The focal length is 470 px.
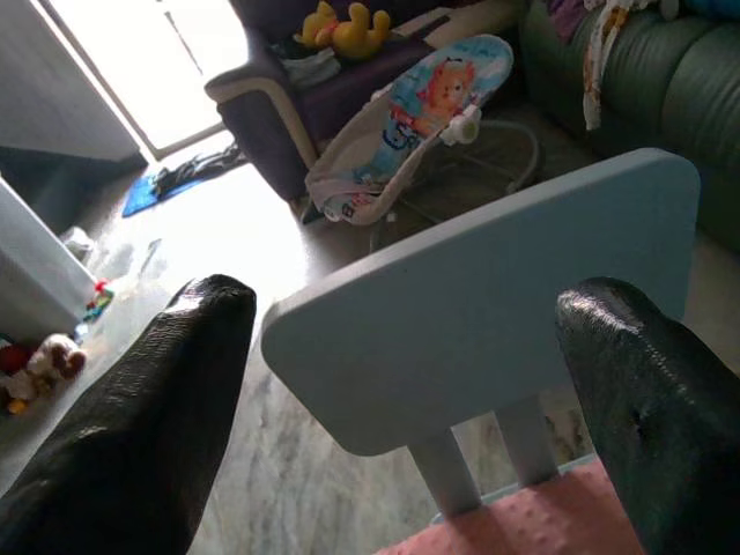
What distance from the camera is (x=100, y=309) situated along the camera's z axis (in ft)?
5.511

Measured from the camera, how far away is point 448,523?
19.66 inches

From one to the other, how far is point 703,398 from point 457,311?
0.314 m

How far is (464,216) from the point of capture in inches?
14.11

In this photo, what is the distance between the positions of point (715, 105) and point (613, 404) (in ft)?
3.163

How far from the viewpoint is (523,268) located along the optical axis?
1.194 feet

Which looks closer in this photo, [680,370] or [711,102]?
[680,370]

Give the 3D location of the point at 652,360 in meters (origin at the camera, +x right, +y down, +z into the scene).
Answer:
(0.041, 0.012, 0.069)

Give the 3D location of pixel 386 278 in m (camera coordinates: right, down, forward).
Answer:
(0.009, -0.001, 0.351)

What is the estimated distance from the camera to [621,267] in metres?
0.380

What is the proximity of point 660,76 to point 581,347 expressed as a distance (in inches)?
40.72

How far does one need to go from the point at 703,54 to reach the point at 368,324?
2.840ft

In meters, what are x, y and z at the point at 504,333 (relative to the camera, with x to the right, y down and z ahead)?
(0.109, 0.046, 0.394)

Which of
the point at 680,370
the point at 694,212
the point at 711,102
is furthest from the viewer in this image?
the point at 711,102

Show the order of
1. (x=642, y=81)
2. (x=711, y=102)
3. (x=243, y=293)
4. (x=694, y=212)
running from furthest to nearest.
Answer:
(x=642, y=81) > (x=711, y=102) > (x=694, y=212) > (x=243, y=293)

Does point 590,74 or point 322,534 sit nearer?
point 322,534

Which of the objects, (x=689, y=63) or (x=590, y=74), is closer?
(x=689, y=63)

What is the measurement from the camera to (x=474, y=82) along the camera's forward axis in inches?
50.24

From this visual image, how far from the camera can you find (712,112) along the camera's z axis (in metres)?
0.810

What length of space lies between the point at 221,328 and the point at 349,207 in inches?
45.53

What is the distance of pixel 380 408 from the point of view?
41.7 cm

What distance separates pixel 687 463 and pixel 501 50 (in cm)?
138.2

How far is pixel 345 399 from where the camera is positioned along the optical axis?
1.325 feet
